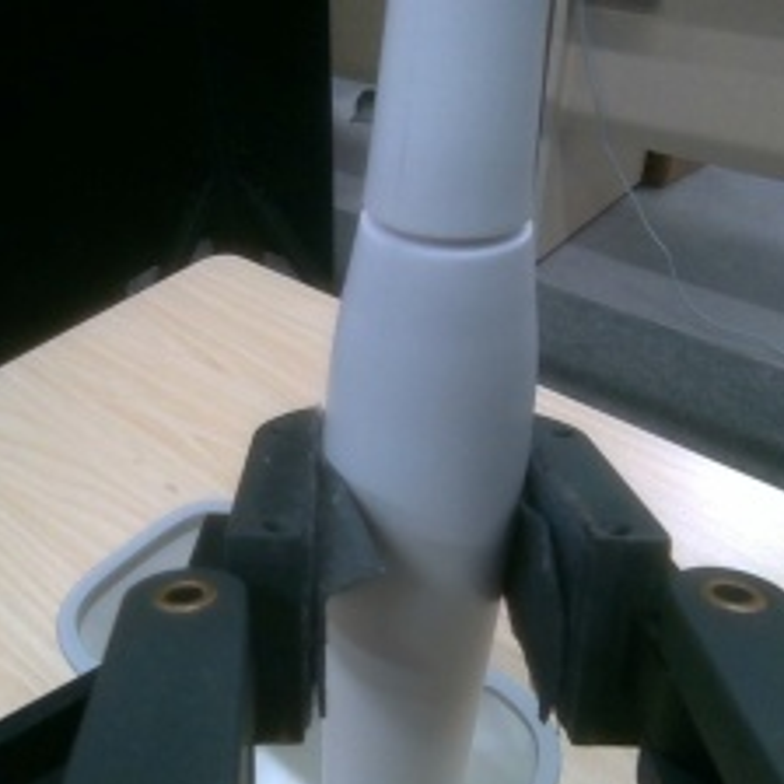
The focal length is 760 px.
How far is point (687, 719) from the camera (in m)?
0.07
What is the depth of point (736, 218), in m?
1.96
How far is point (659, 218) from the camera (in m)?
1.98
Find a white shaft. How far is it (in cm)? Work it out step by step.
Pixel: (428, 425)
Edges: (326, 416), (529, 422)
Size in pixels = √((529 − 326)² + (422 − 416)²) = 203 px
Real size ≈ 2.3 cm
Depth = focal length × real size / size in pixels = 760 × 2.3 / 203 = 8.6 cm
